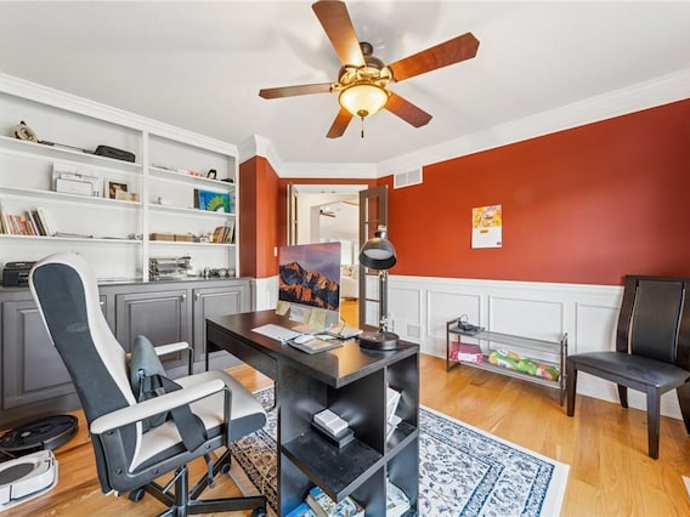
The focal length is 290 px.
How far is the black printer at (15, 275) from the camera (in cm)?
213.1
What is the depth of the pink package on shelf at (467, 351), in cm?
290.8
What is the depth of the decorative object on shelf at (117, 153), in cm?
263.1
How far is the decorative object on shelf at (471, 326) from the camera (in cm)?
300.4
